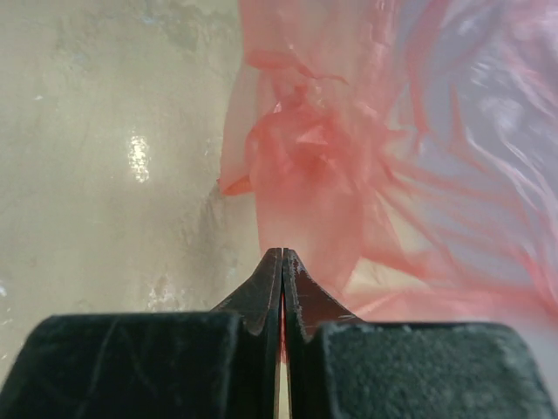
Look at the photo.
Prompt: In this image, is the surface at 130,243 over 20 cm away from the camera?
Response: Yep.

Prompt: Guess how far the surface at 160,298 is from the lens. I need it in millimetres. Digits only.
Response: 378

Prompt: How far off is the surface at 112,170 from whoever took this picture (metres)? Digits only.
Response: 0.382

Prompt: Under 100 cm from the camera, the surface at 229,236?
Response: Yep.

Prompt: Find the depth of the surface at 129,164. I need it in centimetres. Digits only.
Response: 39.2

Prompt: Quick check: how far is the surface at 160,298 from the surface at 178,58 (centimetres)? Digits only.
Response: 30.9

